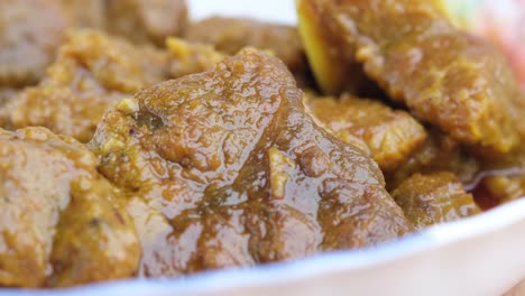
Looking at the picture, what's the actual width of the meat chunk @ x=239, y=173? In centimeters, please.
3.7 cm.
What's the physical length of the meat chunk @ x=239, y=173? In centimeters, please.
5.5 cm.
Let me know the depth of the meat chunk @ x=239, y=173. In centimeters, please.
16.4 cm.
